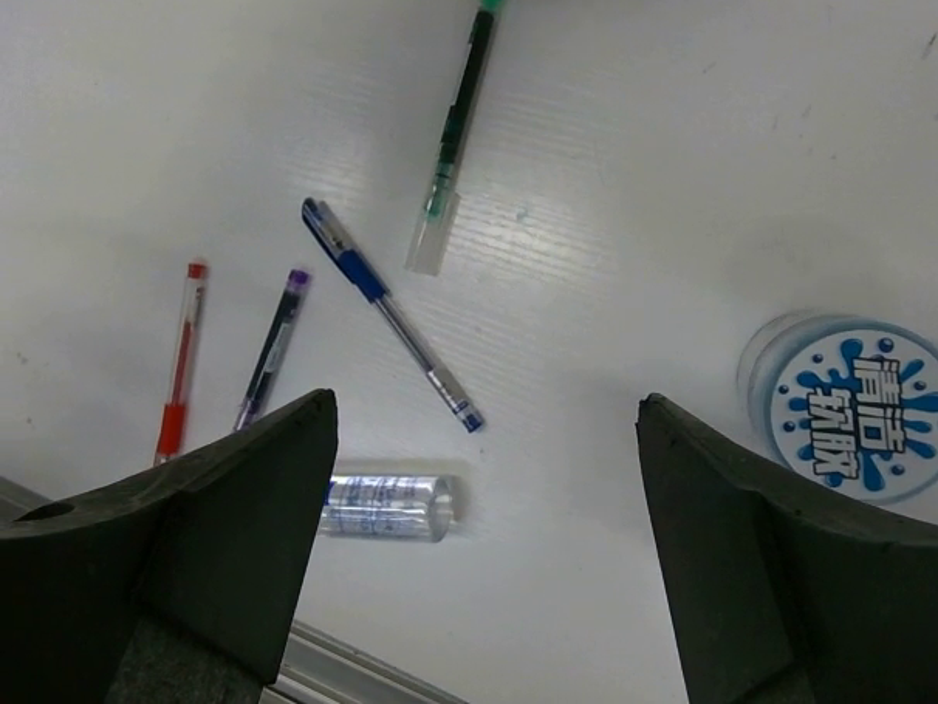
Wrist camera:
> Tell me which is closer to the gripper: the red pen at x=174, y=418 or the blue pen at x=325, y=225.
the blue pen
